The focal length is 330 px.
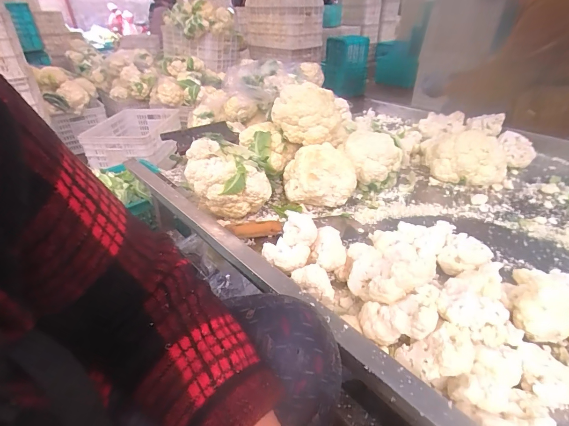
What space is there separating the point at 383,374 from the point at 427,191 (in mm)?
605

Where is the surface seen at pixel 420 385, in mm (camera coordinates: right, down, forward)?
(144, 182, 347)

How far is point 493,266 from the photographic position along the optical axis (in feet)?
1.669

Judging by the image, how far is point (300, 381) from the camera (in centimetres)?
32.1

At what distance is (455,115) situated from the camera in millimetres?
1041

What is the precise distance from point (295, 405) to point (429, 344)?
186 mm

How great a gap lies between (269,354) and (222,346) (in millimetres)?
61

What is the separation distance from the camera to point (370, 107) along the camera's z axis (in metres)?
1.343

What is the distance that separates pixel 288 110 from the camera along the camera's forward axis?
77.1cm

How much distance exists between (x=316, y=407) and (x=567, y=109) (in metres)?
1.166

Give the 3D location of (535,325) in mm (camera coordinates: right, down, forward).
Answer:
(336, 151, 439)

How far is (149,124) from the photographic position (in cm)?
195.7

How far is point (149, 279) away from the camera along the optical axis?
0.291m

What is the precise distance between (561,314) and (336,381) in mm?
325

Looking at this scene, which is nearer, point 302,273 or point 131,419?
point 131,419

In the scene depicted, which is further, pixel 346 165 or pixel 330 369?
pixel 346 165

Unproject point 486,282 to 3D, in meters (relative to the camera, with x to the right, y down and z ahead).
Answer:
(0.295, 0.102, 0.478)

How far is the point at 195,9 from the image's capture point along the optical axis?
2.182 m

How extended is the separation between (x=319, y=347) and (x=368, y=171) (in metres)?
0.525

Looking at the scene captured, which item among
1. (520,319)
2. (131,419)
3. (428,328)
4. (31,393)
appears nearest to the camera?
(31,393)

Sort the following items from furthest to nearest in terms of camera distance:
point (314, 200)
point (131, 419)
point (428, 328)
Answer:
point (314, 200) → point (428, 328) → point (131, 419)

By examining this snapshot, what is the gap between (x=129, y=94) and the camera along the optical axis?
2.082 metres

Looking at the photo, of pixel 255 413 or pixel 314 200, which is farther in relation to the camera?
pixel 314 200
